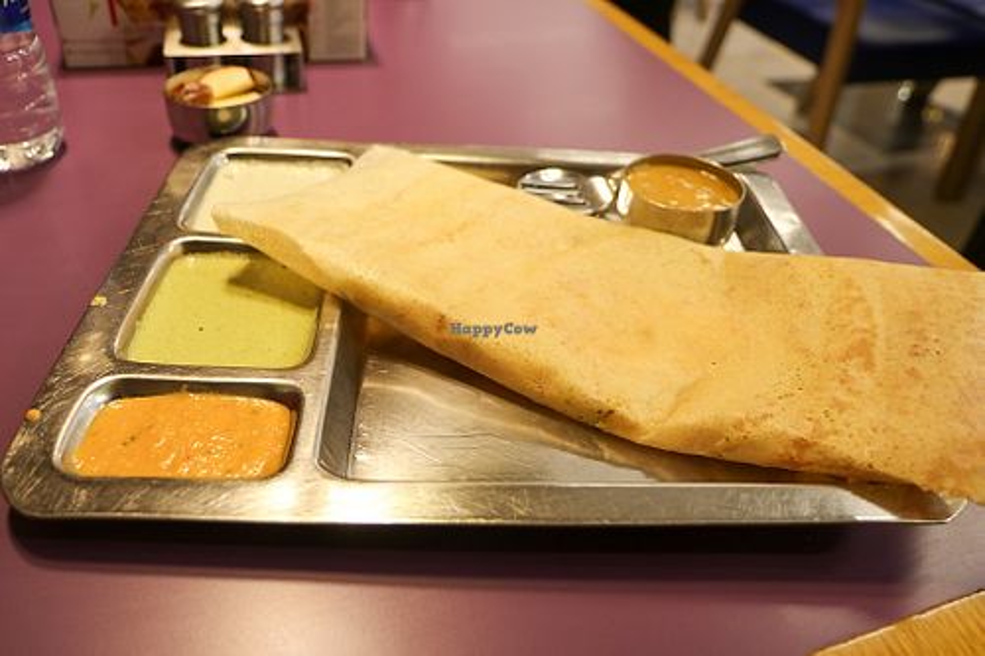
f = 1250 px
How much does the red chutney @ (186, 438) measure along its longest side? Maybe 0.097 metres.
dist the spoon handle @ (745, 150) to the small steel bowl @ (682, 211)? My estimate is 0.119 metres.
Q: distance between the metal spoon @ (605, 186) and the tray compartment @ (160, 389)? I get 0.302 metres.
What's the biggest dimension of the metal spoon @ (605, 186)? Approximately 0.156 metres.
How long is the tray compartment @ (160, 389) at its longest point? 0.102 metres.
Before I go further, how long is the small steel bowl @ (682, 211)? It's about 0.065 metres long.
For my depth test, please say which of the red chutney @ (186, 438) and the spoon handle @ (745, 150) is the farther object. The spoon handle is farther.
